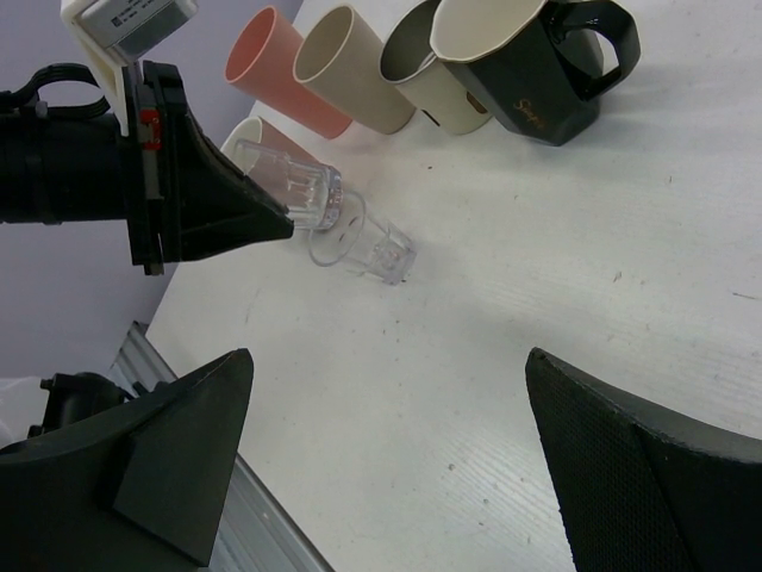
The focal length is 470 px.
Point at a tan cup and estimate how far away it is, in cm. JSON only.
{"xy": [337, 58], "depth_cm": 38.1}
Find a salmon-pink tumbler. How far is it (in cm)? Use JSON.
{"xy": [263, 54], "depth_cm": 43.4}
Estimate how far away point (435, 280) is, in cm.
37.2
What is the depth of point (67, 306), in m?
0.690
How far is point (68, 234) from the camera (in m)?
0.665
